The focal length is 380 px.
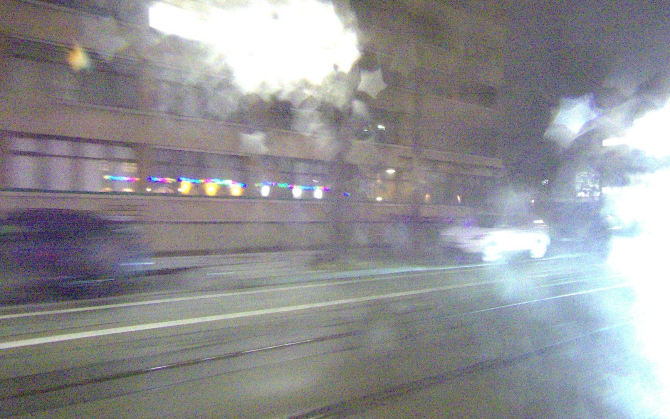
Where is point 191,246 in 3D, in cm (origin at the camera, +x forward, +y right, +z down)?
(1224, -466, 114)

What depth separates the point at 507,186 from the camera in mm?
50465

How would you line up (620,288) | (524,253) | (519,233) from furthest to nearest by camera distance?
1. (524,253)
2. (519,233)
3. (620,288)

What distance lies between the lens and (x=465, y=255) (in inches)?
520

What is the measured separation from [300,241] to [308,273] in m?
5.40

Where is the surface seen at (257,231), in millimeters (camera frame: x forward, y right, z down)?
(13386, -2730, 758)

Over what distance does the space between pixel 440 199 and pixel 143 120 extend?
2274 centimetres

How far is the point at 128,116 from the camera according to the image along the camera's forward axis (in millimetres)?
19103

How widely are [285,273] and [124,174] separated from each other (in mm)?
14858

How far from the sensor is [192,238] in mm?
12184

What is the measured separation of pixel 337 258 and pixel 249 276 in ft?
8.48

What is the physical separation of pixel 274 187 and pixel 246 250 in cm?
1111

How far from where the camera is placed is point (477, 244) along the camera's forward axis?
12.3 metres

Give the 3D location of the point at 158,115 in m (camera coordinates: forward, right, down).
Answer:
(19.81, -9.32, -4.75)

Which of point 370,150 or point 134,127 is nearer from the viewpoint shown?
point 134,127

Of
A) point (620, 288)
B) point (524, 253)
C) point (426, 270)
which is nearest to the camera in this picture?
point (620, 288)

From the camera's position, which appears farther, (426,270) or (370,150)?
(370,150)

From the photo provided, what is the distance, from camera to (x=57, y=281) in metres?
6.47

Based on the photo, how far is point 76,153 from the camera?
18179mm

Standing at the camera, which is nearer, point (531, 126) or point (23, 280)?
point (23, 280)

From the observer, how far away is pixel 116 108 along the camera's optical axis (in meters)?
18.8

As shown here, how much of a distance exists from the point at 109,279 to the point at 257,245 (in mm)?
6615

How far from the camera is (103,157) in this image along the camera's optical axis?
18907 mm
